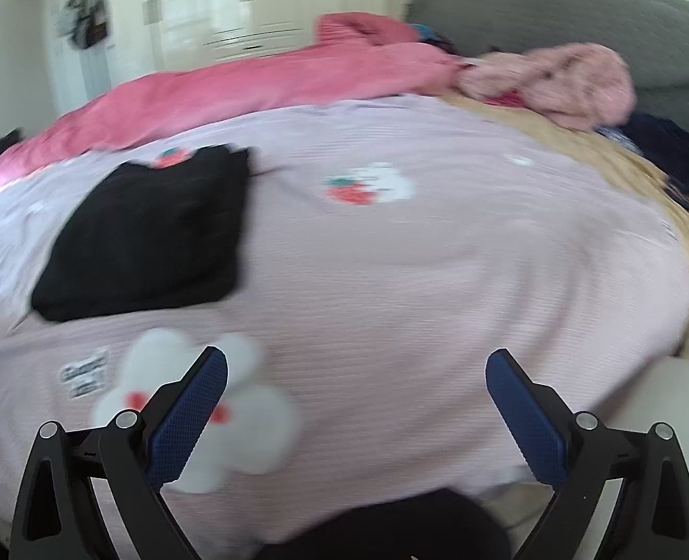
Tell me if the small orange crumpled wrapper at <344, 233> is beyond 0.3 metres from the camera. There isn't a small orange crumpled wrapper in this view.
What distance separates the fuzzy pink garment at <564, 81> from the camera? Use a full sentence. The distance from the camera to the fuzzy pink garment at <564, 81> is 0.568 metres.
